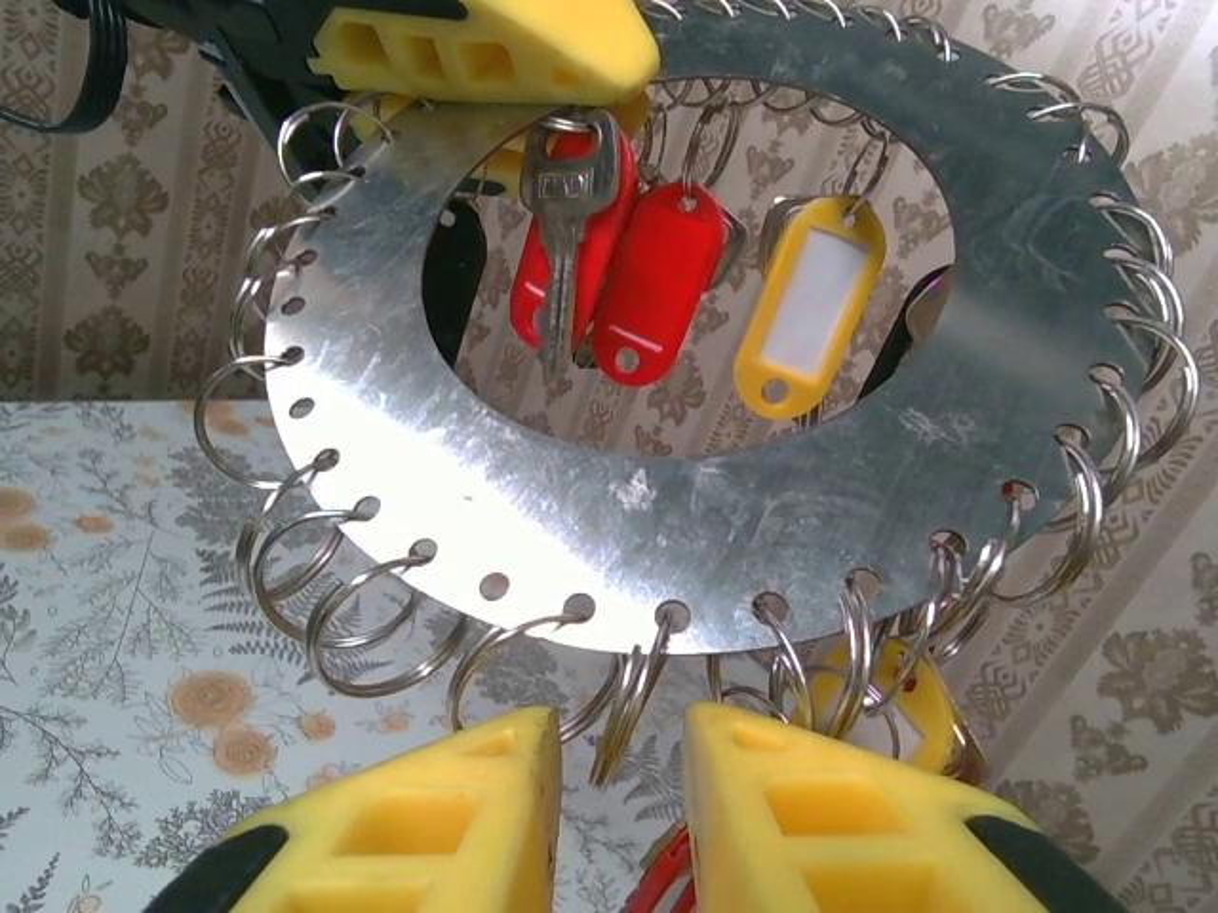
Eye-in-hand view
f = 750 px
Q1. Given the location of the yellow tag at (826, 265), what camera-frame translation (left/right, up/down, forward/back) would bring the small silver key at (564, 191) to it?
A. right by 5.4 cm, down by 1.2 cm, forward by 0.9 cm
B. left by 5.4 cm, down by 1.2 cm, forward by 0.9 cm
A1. A

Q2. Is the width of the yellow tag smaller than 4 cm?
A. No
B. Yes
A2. B

